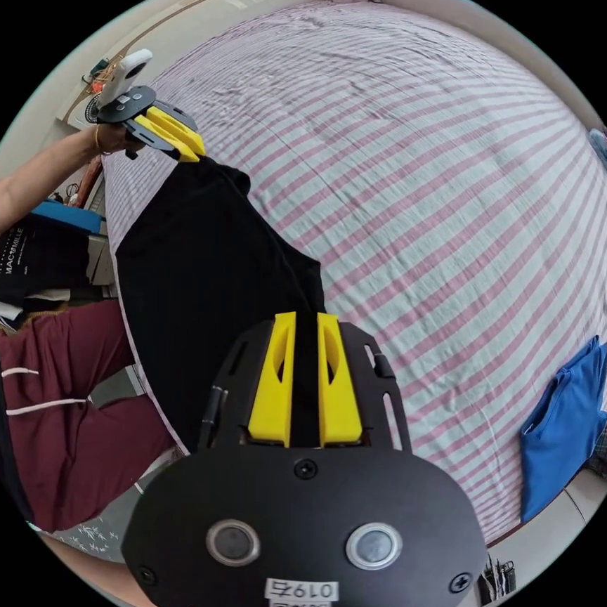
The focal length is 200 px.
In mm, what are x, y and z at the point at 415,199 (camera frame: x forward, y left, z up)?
(208, -141, 135)

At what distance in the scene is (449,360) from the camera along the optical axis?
19.0 cm

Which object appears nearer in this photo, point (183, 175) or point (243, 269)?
point (243, 269)

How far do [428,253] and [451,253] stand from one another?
32mm

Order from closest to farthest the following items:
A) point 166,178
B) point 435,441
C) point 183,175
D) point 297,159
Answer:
point 435,441 → point 297,159 → point 183,175 → point 166,178

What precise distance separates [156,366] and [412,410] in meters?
0.423

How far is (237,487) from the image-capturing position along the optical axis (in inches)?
1.40

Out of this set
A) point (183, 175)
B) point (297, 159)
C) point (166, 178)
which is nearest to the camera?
point (297, 159)

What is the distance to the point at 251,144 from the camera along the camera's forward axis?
27.8 centimetres

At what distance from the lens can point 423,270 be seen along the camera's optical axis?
20.4 cm

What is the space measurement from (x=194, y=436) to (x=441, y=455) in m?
0.398

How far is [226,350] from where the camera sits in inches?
10.19

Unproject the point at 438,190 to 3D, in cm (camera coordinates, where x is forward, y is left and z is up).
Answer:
(19.9, -17.5, 15.3)

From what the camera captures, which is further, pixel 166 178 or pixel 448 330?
pixel 166 178

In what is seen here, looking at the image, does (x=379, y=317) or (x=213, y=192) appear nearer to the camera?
(x=379, y=317)

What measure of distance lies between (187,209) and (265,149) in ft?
0.548

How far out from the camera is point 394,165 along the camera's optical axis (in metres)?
0.216

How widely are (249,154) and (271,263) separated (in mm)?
215

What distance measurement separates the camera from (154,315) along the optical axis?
0.994 feet

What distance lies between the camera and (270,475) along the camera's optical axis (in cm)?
3.9

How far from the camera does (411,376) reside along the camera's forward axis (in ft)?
0.665

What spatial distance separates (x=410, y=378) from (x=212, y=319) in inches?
10.90

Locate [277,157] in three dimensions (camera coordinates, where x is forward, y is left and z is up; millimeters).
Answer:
(263, 42, 232)
